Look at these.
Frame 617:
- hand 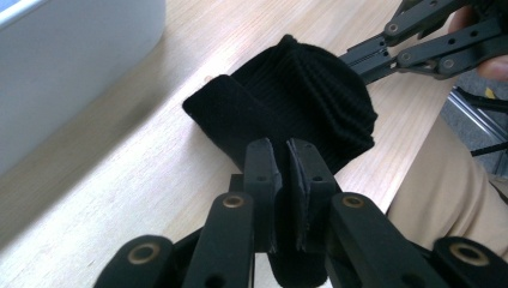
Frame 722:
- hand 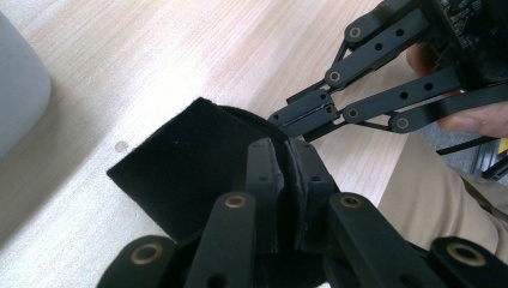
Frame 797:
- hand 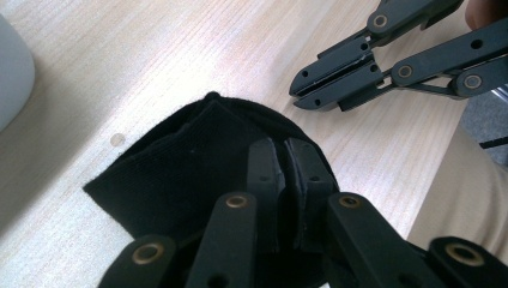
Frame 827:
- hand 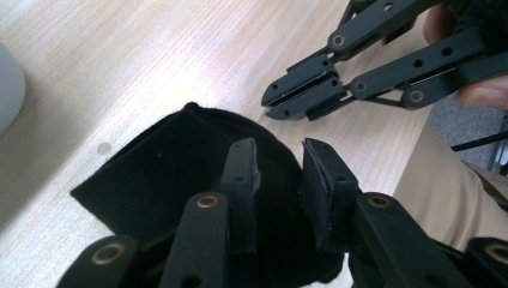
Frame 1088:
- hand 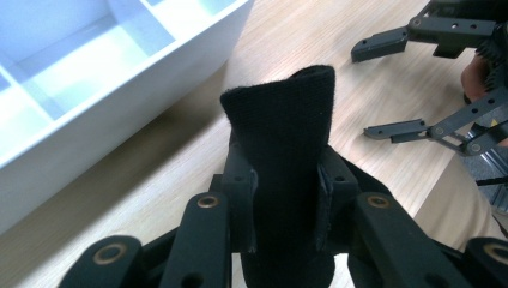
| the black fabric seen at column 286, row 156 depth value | 8.2 cm |
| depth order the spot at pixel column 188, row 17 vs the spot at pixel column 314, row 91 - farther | The spot at pixel column 188, row 17 |
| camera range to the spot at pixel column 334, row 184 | 7.5 cm |
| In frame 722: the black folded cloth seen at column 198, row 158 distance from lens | 10.9 cm |
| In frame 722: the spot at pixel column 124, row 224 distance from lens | 13.2 cm |
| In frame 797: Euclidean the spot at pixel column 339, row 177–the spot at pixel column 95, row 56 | 13.8 cm |
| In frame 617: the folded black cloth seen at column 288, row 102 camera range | 15.1 cm |
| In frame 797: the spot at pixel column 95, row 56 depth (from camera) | 12.3 cm |
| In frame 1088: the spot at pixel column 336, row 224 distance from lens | 7.8 cm |
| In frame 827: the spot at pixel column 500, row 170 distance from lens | 99.5 cm |
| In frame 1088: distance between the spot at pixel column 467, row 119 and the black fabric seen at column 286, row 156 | 16.2 cm |
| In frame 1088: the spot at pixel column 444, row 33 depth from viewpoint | 17.9 cm |
